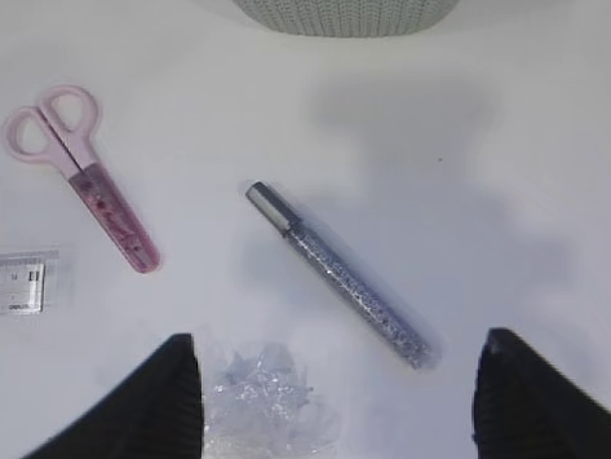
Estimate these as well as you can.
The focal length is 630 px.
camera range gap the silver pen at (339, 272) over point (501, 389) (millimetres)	222
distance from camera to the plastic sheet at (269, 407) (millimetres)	323
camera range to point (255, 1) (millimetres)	326
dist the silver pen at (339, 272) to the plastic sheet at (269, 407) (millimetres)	77
